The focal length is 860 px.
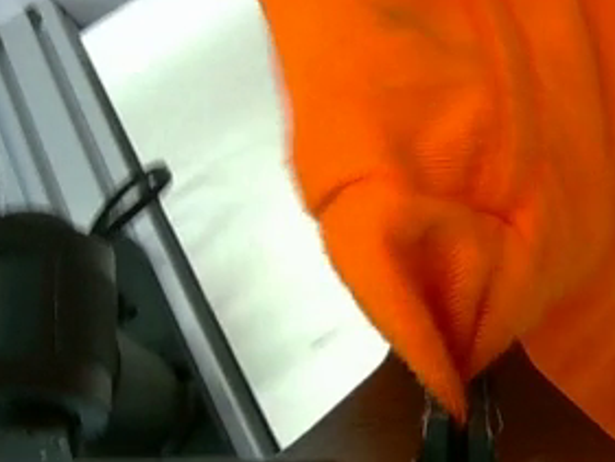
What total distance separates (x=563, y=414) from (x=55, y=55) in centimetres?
53.7

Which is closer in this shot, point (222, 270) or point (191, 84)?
point (222, 270)

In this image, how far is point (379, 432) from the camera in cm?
8.8

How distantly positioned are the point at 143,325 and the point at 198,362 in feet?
0.126

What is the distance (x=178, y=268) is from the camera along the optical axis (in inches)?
18.23

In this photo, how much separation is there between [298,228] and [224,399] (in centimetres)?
9.3

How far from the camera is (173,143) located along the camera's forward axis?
508 millimetres

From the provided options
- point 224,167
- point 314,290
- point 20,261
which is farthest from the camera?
point 224,167

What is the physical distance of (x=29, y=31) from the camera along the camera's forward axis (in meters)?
0.595

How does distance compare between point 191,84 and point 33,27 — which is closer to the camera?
point 191,84

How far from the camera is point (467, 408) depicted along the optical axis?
0.095 meters

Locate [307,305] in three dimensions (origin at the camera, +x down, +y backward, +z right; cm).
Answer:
(3.6, -42.8, 0.1)

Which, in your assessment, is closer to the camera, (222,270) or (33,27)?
(222,270)

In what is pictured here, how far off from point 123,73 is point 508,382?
1.580 feet

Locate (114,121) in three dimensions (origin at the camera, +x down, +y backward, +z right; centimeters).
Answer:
(-6.5, -53.5, -11.2)

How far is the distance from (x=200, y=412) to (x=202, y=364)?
0.024m

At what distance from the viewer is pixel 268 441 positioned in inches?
15.91

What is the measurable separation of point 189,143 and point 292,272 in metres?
0.111

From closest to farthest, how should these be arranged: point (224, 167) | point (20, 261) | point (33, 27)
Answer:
point (20, 261)
point (224, 167)
point (33, 27)

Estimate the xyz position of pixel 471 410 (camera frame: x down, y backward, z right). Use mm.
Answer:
(20, -94, 18)

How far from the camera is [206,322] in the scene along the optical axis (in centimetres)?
44.3

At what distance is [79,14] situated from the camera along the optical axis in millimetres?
624

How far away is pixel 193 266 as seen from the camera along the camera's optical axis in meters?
0.465
